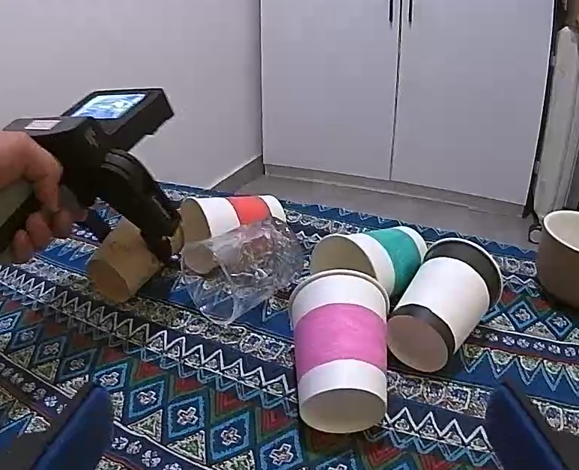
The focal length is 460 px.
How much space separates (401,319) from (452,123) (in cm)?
131.1

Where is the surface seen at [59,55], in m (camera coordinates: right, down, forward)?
(-0.486, -0.388, 0.837)

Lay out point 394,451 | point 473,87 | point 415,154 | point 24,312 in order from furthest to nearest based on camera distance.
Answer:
1. point 415,154
2. point 473,87
3. point 24,312
4. point 394,451

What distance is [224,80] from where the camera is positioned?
4.799 feet

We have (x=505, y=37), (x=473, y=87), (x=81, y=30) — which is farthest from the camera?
(x=473, y=87)

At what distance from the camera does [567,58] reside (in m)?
1.126

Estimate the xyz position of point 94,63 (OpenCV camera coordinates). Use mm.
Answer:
(-447, -399, 942)

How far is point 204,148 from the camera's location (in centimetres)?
145.5

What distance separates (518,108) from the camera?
1.339m

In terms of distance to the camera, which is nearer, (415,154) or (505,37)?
(505,37)

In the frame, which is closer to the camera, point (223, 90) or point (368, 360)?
point (368, 360)

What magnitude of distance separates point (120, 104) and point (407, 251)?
26.9 cm

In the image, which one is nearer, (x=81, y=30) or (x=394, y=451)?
(x=394, y=451)

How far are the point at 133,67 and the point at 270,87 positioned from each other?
673 mm

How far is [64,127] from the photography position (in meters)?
0.279

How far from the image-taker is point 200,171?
1.462 m

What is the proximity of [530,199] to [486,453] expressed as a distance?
142.9 cm

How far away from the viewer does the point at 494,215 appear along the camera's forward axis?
152.9 centimetres

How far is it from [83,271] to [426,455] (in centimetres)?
37.7

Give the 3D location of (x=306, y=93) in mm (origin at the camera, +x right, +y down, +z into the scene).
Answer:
(61, -510, 1608)

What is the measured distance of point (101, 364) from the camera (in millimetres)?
332

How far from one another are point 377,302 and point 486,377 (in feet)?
0.349

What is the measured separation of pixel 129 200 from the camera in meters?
0.318
